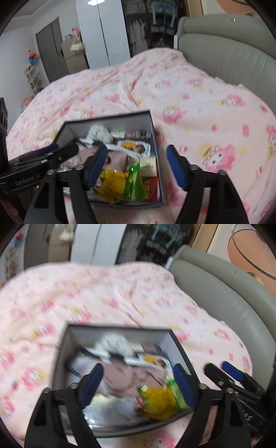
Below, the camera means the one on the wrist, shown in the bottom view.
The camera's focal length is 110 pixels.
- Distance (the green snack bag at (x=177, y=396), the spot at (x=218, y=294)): 0.76 meters
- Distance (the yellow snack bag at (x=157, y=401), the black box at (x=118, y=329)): 0.18 meters
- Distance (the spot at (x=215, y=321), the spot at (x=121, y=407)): 0.56 meters
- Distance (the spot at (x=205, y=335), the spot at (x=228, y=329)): 0.17 meters
